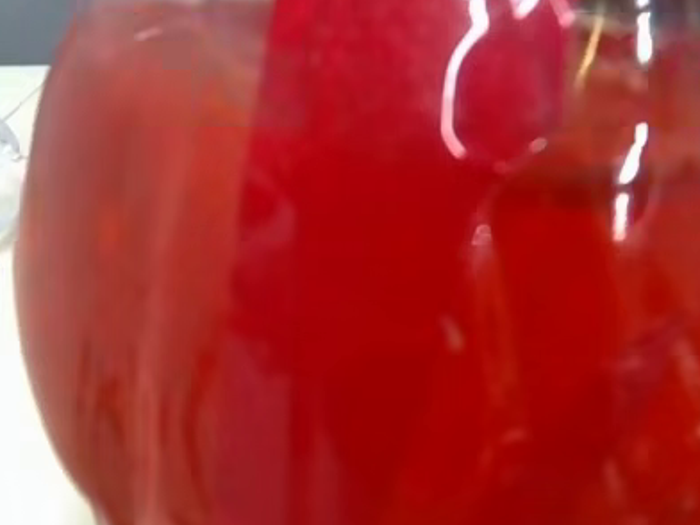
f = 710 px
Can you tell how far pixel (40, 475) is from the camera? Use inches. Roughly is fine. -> Maybe 8 inches.
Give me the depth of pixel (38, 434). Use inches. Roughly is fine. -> Approximately 9 inches.
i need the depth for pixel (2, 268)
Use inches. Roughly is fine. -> It's roughly 12 inches from the lens.
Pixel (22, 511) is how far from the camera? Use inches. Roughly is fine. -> I'd say 8 inches.
